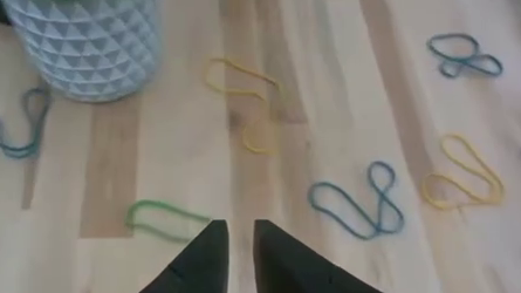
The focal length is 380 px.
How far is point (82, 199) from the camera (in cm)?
33.7
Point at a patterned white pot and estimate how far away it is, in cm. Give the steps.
Position in the image: (88, 33)
Edges: (14, 28), (159, 28)
Apparent span = 159 - 14 = 145 px
Real span ≈ 12.3 cm
Distance from the camera = focal length * real span / apparent span = 380 * 12.3 / 145 = 32.2 cm
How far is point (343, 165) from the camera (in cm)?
36.9
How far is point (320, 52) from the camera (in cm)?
43.0
